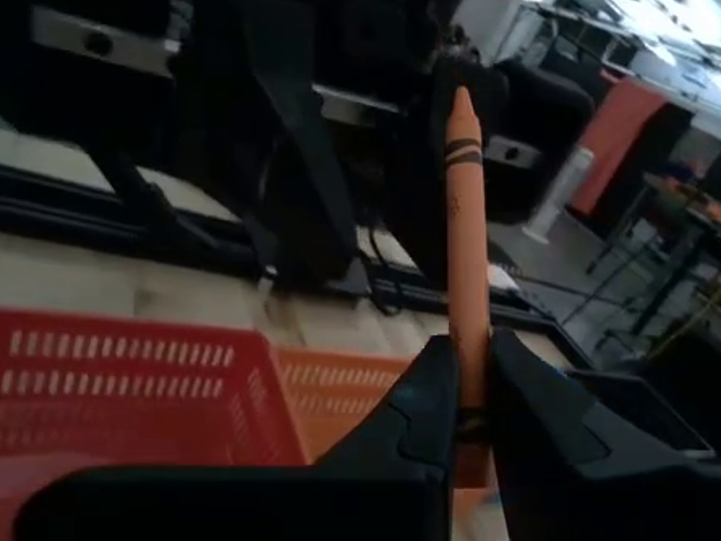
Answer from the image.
Q: Camera distance of the orange crayon at x=460, y=185? (in millimetres)
A: It's about 109 mm away.
Q: The spot at x=652, y=366 is further than the spot at x=15, y=232 by how much? (in millimetres)
A: Depth difference is 1833 mm.
Q: If I drew a straight line from the spot at x=55, y=211 to the spot at x=15, y=232, how long would it be? (in millimetres)
A: roughly 33 mm
Q: Please estimate how far the spot at x=595, y=240 lies from the orange crayon at x=460, y=185. (in millimetres)
A: I'd say 5404 mm.
Q: Let me check the distance from the spot at x=20, y=412 to the spot at x=700, y=41. (in millimetres)
A: Roughly 5835 mm.
Q: What distance separates the spot at x=595, y=240 from the camera? (in millimetres)
A: Around 4986 mm.
Q: the depth at the spot at x=700, y=41? (in millimetres)
A: I'd say 4531 mm.
Q: Can you measure the spot at x=652, y=366 to the spot at x=81, y=383? (in millimetres)
A: It's about 2469 mm.
